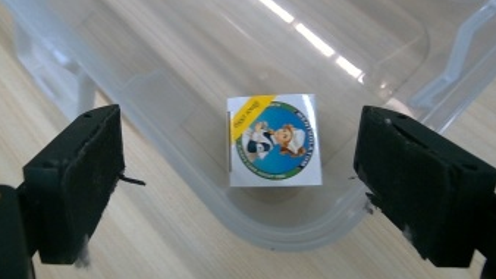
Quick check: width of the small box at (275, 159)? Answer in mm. 42mm
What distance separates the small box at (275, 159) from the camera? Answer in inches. 6.1in
